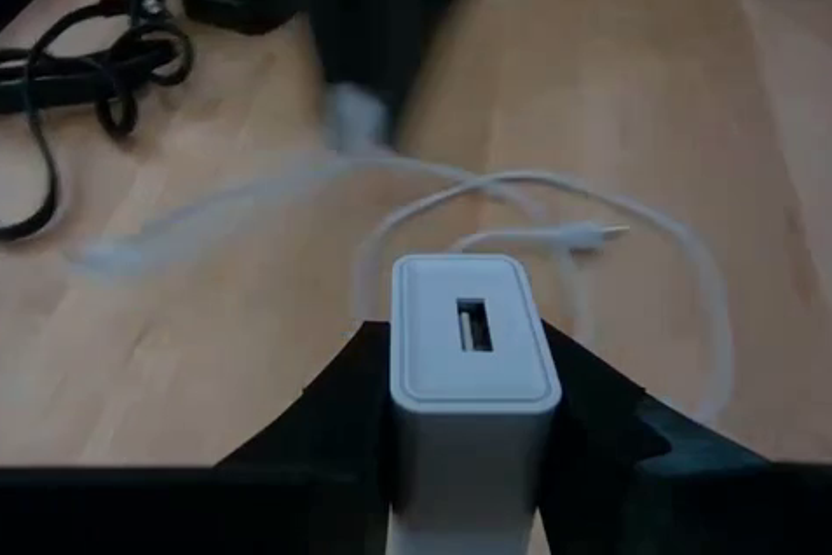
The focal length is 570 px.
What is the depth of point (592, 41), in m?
0.311
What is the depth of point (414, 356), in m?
0.082
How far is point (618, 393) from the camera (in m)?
0.074
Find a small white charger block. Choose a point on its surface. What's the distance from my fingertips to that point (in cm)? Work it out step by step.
Where the fingertips would meet: at (449, 344), depth ≈ 11.0 cm
Small white charger block: at (475, 391), depth ≈ 7.6 cm
Forward = object depth − fingertip depth = 7.6 − 11.0 = -3.4 cm
Right of the fingertips ≈ 0.0 cm
Down from the fingertips ≈ 0.1 cm
Total distance = √(forward² + right² + down²) = √((-3.4)² + 0.0² + 0.1²) = 3.4 cm
